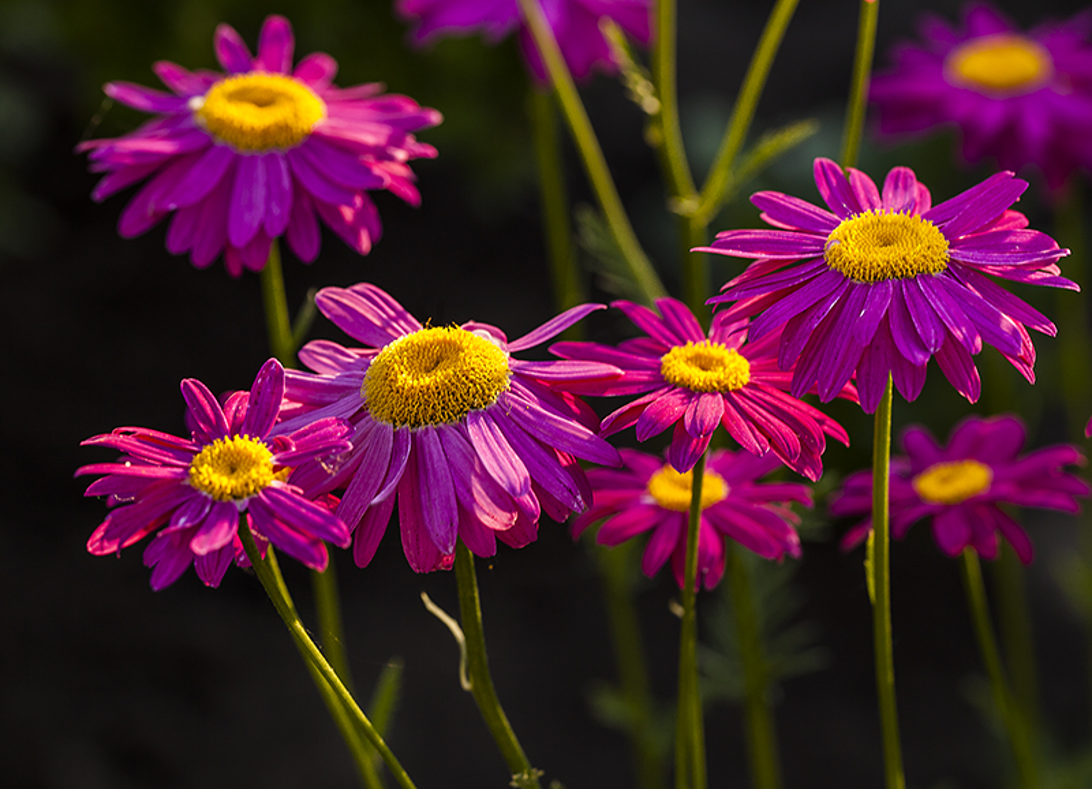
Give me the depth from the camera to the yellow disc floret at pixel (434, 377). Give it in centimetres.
The yellow disc floret at pixel (434, 377) sits about 28.3 centimetres away.
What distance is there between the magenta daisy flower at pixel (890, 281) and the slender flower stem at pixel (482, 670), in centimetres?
About 9.7 centimetres, straight-line.
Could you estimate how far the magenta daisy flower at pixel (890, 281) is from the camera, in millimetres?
About 273 millimetres.
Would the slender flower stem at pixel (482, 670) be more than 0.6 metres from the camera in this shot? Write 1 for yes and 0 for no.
0
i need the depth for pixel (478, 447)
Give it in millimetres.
275 millimetres from the camera.
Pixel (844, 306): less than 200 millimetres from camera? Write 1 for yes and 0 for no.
0
